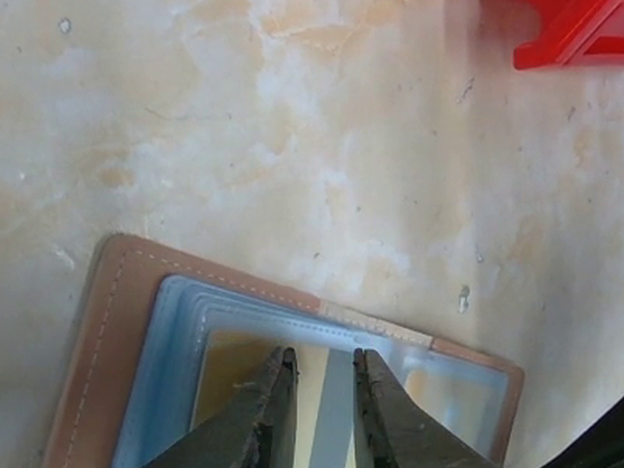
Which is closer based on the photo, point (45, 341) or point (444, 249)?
point (45, 341)

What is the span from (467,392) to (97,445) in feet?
0.406

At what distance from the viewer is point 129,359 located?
0.140m

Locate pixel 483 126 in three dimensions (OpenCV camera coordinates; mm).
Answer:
(54, -33, 212)

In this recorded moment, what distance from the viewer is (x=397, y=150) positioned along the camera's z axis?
188 millimetres

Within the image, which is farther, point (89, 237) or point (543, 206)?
point (543, 206)

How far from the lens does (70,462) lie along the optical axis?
133mm

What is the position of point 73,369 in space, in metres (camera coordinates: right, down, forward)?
(-0.047, 0.027, 0.133)

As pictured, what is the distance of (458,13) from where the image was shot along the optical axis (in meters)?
0.200

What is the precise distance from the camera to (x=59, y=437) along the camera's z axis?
0.431 ft

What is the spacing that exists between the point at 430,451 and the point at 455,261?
12.4cm

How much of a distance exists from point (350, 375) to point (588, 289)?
0.134m

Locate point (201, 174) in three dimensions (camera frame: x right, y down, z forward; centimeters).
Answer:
(-2.4, -1.3, 14.9)

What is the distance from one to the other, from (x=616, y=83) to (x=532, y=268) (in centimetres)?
8.7

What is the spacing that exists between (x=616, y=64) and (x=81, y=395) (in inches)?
6.93

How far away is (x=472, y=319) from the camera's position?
21.6 cm

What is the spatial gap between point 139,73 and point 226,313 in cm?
5.5

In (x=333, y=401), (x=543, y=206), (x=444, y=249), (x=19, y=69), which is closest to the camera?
(x=19, y=69)

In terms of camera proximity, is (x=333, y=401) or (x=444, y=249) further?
(x=444, y=249)

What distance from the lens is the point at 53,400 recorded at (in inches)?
5.13

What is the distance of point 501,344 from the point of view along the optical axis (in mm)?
229

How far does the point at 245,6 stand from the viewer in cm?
15.3

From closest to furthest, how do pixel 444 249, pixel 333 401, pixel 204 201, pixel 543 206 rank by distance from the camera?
pixel 204 201, pixel 333 401, pixel 444 249, pixel 543 206
